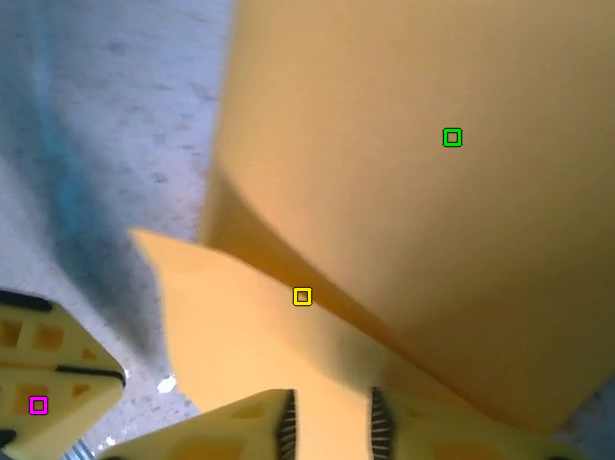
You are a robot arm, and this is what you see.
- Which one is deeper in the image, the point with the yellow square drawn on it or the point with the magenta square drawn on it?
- the point with the magenta square drawn on it
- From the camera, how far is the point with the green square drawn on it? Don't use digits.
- seven centimetres
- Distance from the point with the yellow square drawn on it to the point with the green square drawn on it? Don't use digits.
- five centimetres
